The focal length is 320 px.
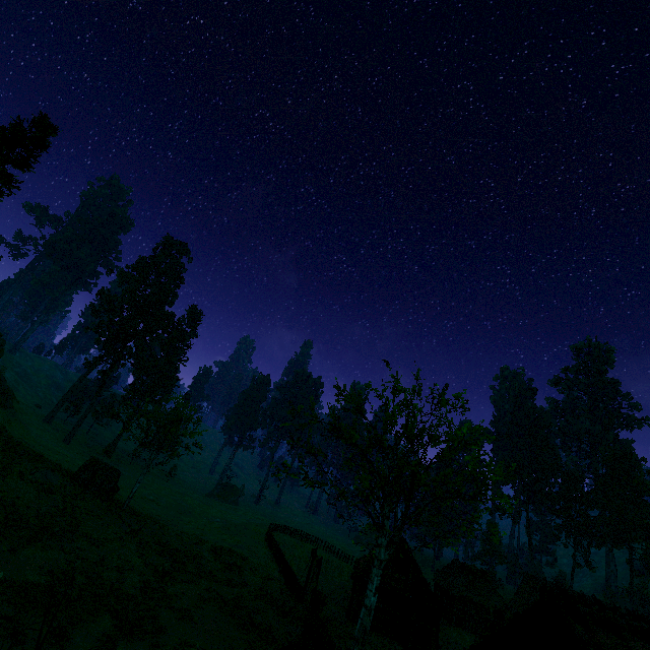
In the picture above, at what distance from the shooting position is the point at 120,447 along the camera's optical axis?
70688 millimetres

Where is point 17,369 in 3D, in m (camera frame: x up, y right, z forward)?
(-10.21, -71.02, 75.12)

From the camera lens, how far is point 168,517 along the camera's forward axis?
37.8 metres

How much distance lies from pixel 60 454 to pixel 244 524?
2421 centimetres

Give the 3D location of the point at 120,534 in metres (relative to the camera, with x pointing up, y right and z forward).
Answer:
(-15.07, -14.71, 23.36)

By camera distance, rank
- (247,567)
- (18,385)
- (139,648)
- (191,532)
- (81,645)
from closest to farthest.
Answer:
(81,645) < (139,648) < (247,567) < (191,532) < (18,385)

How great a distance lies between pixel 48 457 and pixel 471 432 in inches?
1425

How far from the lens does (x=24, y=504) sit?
1967cm

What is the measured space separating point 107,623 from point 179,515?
102 ft

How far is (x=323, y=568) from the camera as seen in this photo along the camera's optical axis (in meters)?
46.5

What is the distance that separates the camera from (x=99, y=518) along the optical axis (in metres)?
23.6

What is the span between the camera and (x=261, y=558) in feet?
113

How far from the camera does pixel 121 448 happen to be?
70.4 metres

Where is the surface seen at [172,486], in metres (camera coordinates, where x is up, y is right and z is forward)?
(-30.40, -28.69, 61.00)

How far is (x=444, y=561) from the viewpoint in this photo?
247 ft

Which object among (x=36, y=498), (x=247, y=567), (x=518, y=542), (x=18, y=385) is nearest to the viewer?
(x=36, y=498)

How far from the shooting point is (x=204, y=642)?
15820mm

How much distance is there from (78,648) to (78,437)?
203 feet

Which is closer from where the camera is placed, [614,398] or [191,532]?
[191,532]

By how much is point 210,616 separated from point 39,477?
15168 millimetres

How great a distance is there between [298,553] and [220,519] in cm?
1171

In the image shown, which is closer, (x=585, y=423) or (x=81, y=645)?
(x=81, y=645)

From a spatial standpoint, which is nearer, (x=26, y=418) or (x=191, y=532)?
(x=191, y=532)
